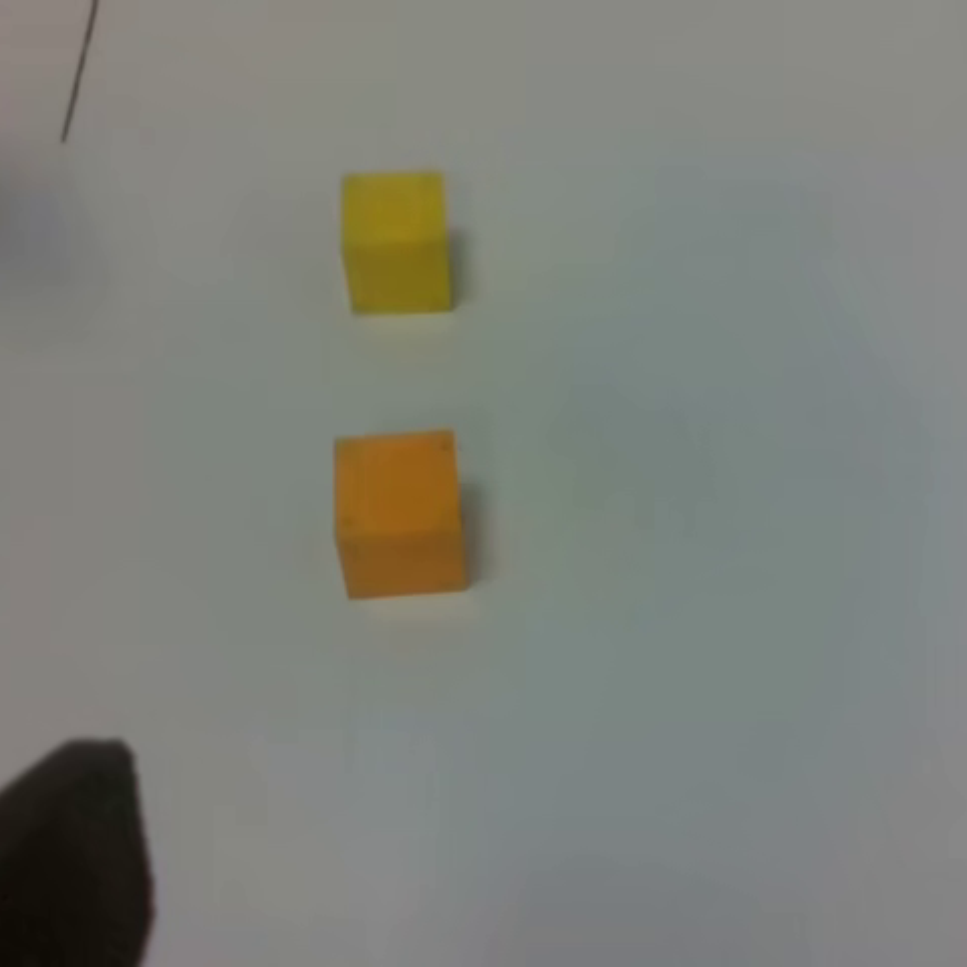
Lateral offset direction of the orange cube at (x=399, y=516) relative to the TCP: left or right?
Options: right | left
left
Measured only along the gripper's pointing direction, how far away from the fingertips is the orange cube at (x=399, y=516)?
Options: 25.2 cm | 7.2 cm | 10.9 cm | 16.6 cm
25.2 cm
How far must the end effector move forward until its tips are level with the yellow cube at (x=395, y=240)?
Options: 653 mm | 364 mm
364 mm
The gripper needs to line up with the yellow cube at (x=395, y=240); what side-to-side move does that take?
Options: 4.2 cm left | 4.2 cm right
4.2 cm left
